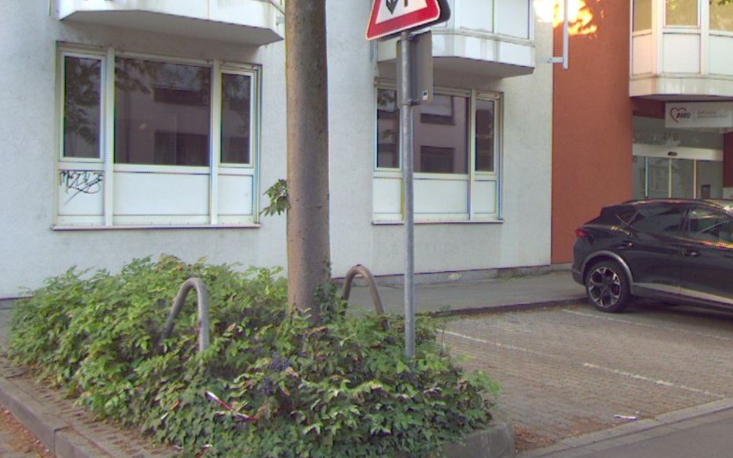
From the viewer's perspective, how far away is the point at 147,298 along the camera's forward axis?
579cm

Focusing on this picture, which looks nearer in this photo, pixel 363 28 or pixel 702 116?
pixel 363 28

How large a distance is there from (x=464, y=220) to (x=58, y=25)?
274 inches

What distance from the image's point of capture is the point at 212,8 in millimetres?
9557

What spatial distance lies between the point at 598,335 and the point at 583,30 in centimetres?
844

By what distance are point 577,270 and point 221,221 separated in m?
4.96

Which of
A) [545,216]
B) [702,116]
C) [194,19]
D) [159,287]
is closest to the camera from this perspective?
[159,287]

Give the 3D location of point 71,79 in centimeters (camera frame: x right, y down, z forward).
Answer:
(-489, -239, 1368)

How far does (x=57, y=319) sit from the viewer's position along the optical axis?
19.8 ft

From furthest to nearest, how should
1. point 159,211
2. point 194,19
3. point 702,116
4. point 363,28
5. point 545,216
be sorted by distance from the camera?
point 702,116, point 545,216, point 159,211, point 194,19, point 363,28

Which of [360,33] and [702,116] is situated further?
[702,116]

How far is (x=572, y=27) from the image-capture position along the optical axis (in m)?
15.6

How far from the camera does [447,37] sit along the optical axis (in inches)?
466

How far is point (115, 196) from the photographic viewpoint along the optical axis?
10335 millimetres

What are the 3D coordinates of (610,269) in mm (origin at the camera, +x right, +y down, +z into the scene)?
(3275, 512, 11218)

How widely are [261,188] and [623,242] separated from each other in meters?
7.26

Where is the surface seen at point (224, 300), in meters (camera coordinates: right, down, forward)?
(-0.91, 0.44, 5.36)

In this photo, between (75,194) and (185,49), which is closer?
(75,194)

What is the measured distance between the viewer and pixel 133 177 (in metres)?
10.4

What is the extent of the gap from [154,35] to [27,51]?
1563 millimetres

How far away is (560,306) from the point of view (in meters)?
11.1

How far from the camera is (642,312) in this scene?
1088cm

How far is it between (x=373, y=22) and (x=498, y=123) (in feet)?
30.2
